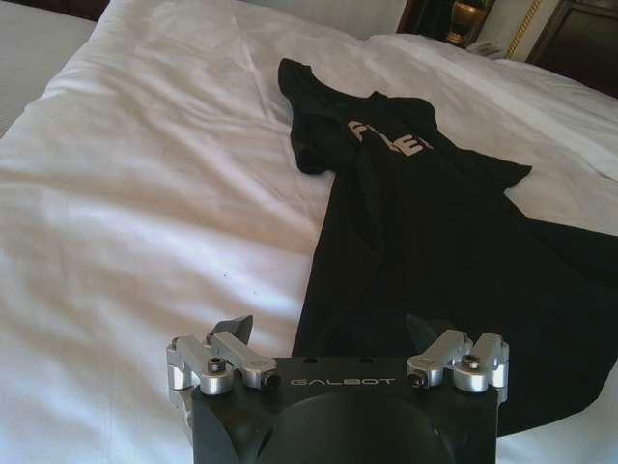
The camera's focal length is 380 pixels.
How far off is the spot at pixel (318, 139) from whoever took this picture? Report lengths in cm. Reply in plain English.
47.8 cm.

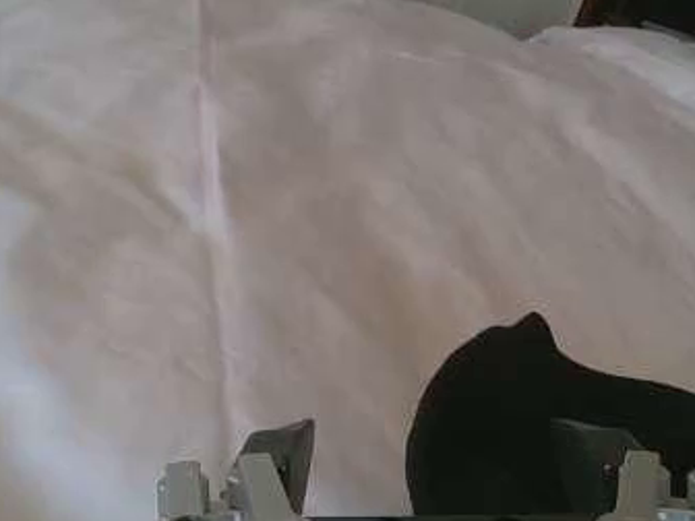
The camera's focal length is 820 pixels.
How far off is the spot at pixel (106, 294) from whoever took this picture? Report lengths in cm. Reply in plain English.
34.9 cm.

